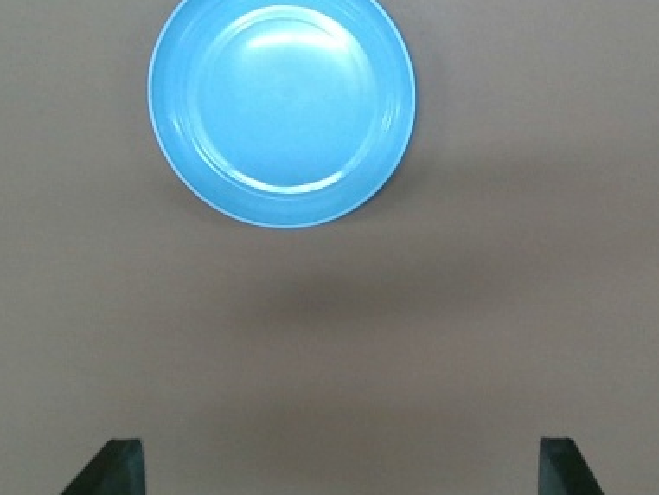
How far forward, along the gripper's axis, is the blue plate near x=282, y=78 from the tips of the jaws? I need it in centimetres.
36.2
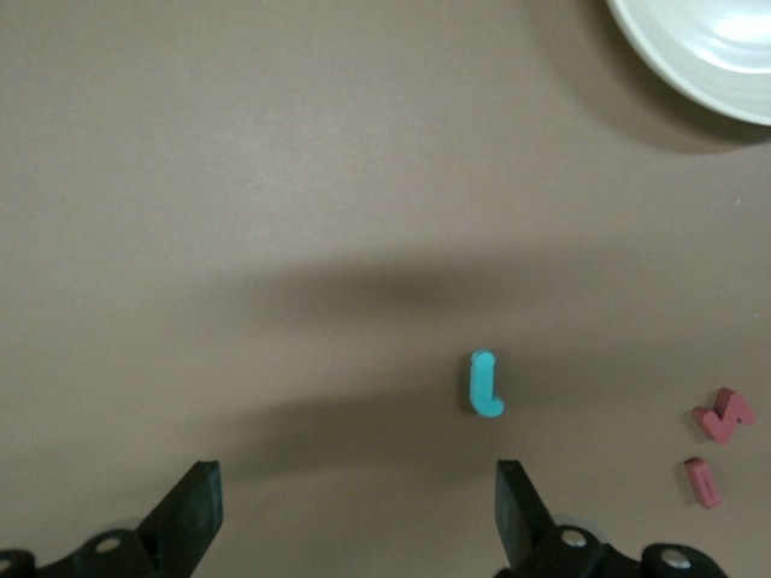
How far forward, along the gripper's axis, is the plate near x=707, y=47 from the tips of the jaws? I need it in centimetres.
6.4
